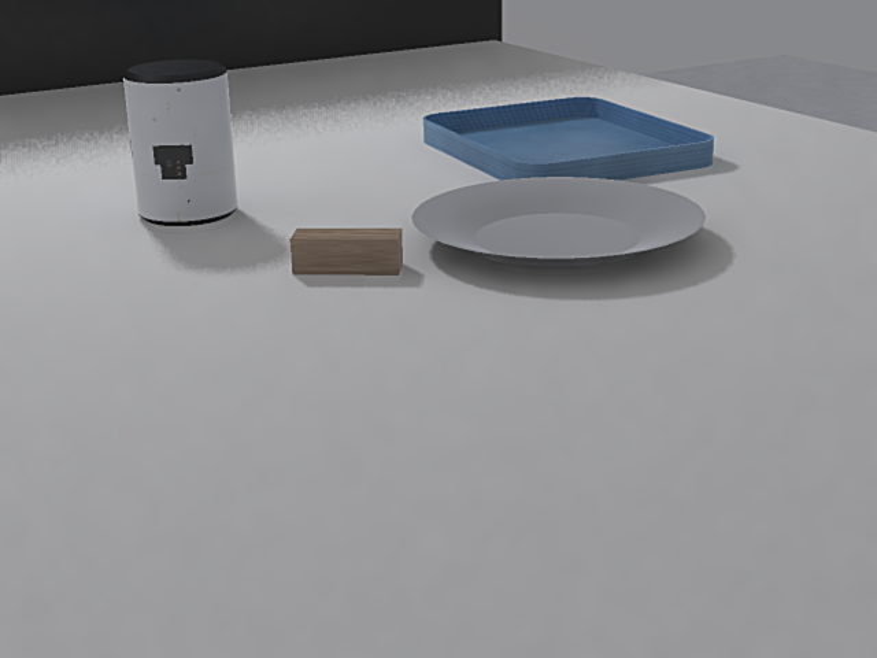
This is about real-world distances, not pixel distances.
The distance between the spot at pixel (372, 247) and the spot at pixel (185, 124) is 7 inches.
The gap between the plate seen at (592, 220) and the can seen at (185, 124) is 6 inches.
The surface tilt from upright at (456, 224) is 68°.
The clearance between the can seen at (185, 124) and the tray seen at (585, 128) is 8 inches.
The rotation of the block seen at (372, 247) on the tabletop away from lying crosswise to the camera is 5°.
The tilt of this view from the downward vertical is 69°.
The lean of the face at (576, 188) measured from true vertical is 68°.
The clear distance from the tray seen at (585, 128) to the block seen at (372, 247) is 8 inches.
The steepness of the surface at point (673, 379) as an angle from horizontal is 0°.
